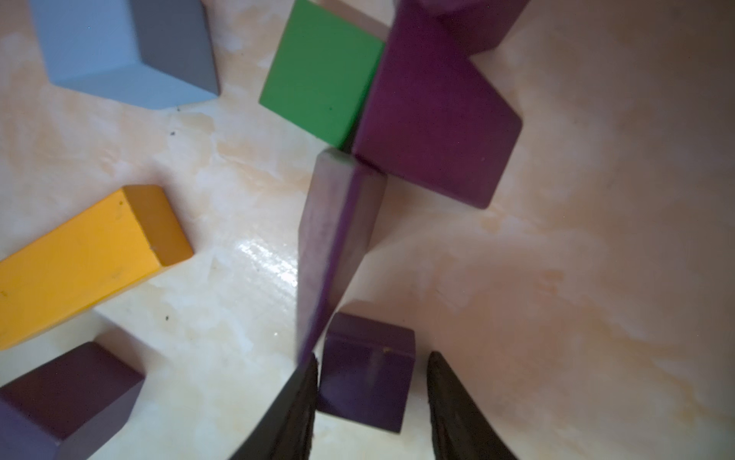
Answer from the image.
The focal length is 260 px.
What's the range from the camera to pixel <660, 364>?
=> 87 mm or so.
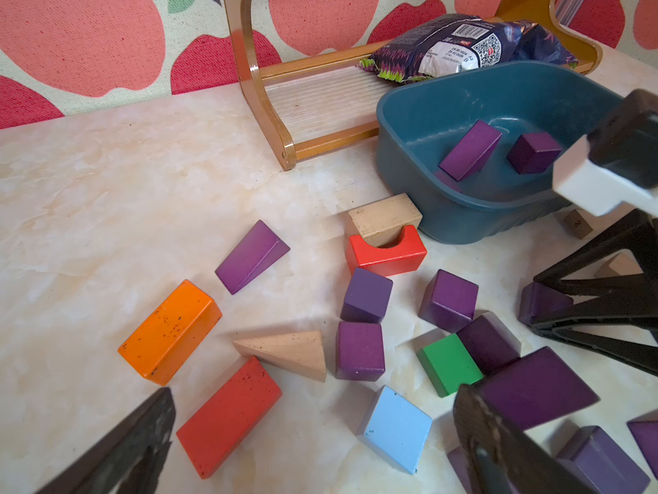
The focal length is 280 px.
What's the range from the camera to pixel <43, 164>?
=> 293 mm or so.
